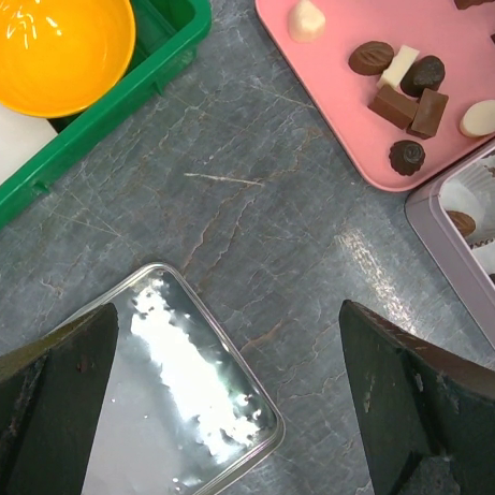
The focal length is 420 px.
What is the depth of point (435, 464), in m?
0.079
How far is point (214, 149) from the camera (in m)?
0.357
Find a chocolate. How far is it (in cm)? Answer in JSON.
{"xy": [425, 74], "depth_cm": 34.0}
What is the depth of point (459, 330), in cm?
35.5
